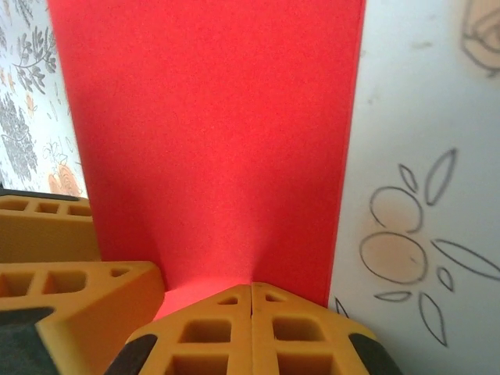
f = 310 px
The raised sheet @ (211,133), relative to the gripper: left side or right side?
Confirmed: left.
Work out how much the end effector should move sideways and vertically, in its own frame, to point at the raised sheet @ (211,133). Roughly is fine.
Shift 1 cm left and 5 cm up.
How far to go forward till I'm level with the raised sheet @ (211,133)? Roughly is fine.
1 cm from the fingertips.
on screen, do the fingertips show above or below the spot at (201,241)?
The fingertips appear below the spot at (201,241) in the picture.
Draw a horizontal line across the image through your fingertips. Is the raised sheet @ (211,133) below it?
No.
